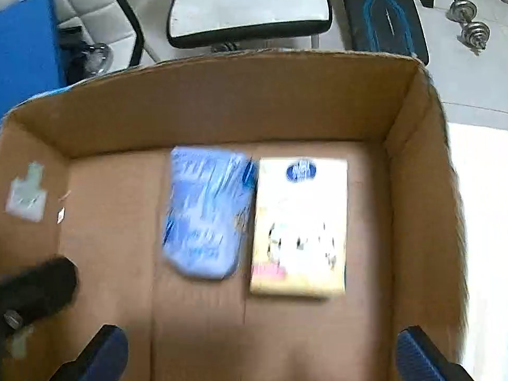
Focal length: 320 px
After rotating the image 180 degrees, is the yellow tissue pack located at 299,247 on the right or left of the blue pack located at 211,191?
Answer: left
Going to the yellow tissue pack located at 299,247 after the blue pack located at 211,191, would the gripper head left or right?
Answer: right
